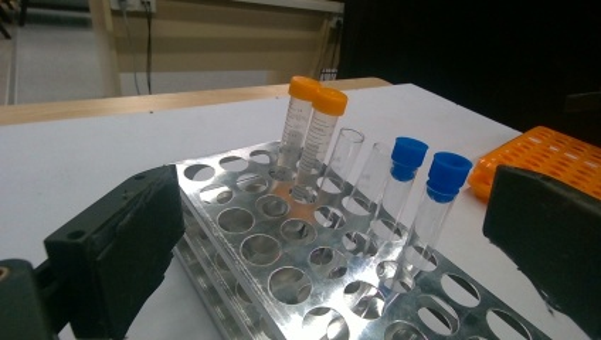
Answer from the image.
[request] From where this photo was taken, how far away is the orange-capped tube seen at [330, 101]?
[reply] 18.5 cm
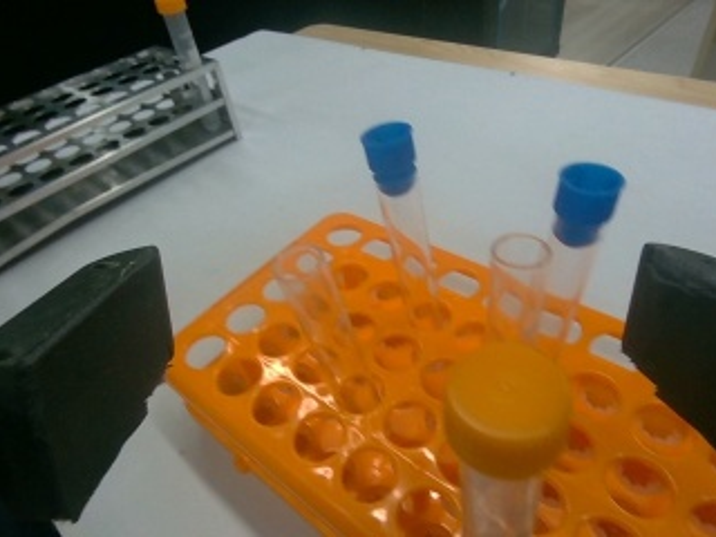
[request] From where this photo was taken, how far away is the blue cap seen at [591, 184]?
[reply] 12.7 cm
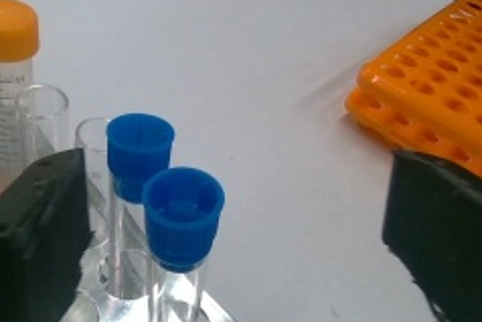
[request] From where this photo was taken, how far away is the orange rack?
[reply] 29.8 cm
